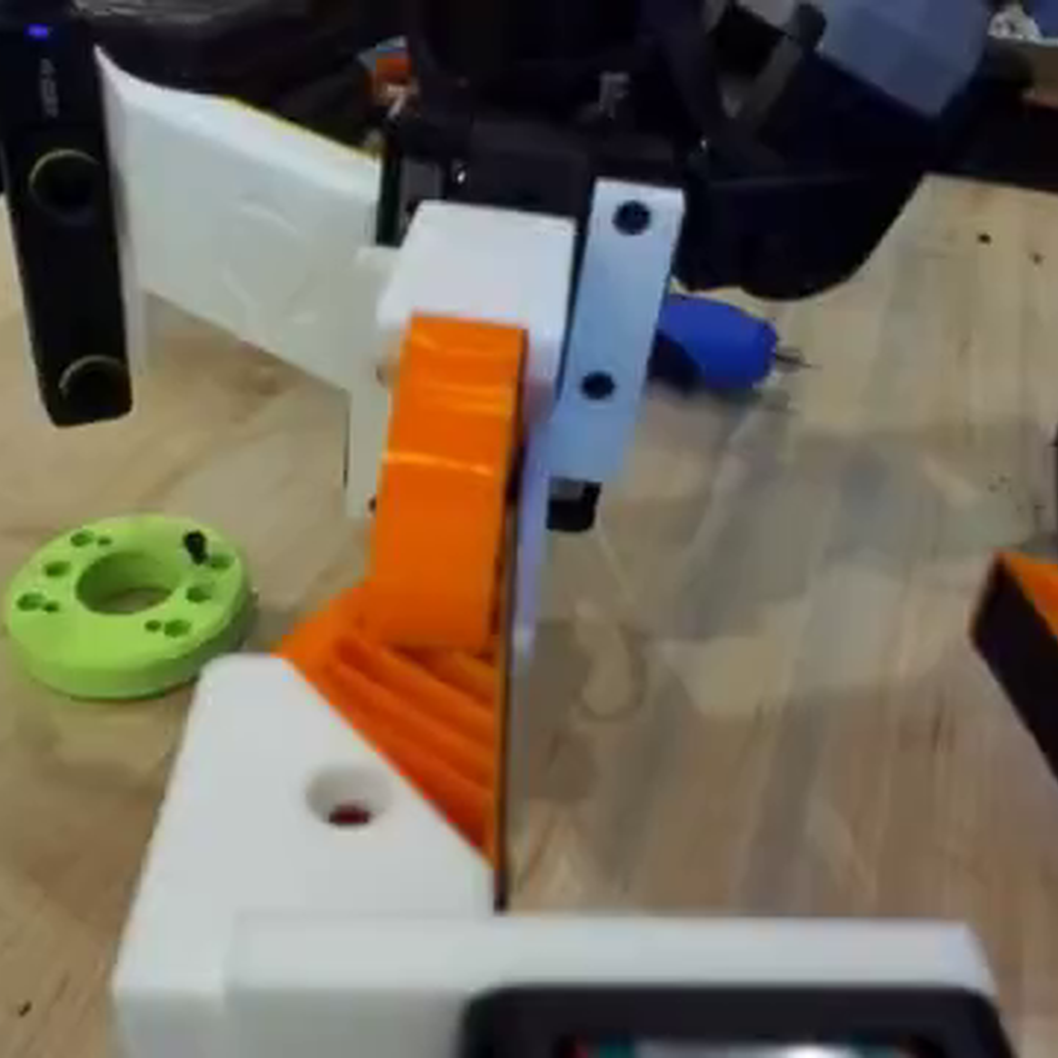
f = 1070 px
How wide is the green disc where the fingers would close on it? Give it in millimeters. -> 86 mm
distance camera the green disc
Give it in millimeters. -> 427 mm
